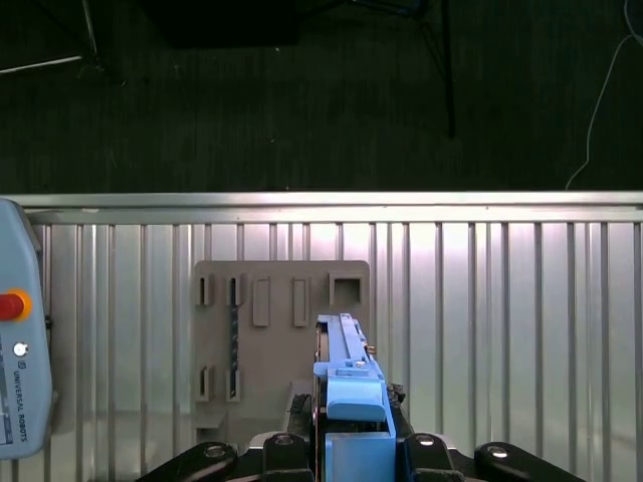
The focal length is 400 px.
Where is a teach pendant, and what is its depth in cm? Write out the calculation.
Location: (18, 373)
Edge pixels: (26, 219), (26, 456)
Size in pixels = 456 - 219 = 237 px
True size: about 26.6 cm
Depth = focal length * true size / size in pixels = 400 * 26.6 / 237 = 44.9 cm
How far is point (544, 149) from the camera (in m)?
1.289
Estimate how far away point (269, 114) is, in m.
1.299
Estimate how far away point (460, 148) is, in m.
1.289
